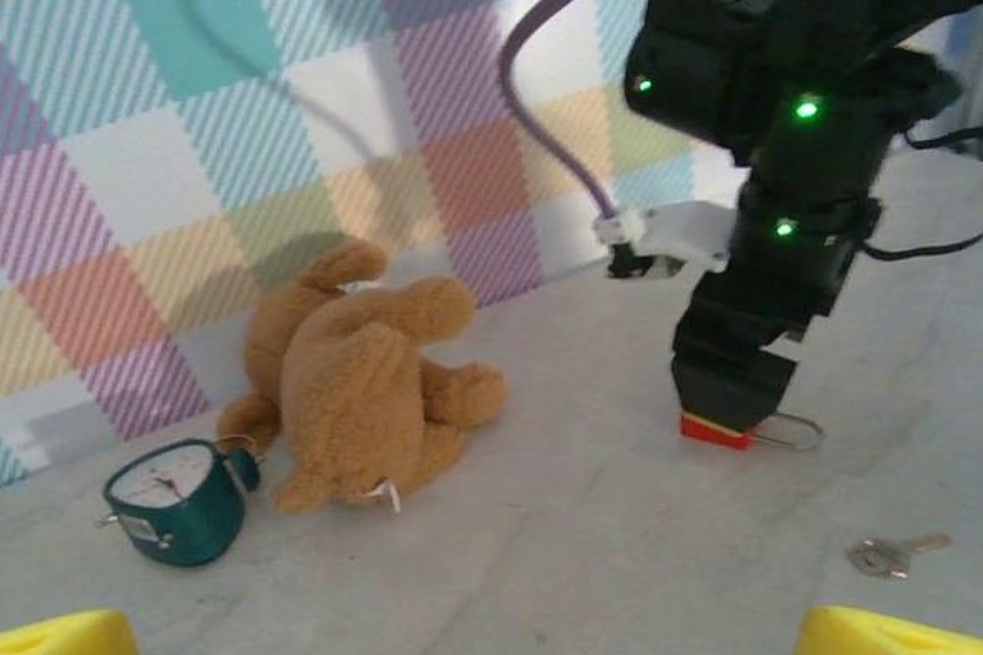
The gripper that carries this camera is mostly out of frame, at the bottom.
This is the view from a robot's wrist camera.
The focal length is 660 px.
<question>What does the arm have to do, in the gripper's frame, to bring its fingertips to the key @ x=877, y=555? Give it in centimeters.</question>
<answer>The hand-frame displacement from the fingertips to the key @ x=877, y=555 is 22.7 cm right, 15.9 cm down and 21.0 cm forward.</answer>
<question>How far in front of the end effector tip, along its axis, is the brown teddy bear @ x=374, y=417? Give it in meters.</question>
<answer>About 0.303 m along the axis.</answer>
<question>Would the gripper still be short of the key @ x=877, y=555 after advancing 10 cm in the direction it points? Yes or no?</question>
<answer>Yes.</answer>
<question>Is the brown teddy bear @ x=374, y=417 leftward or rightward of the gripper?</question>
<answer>I'd say left.</answer>
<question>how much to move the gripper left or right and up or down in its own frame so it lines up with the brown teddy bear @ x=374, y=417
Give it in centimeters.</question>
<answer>The gripper should go 5.4 cm left and 12.2 cm down.</answer>
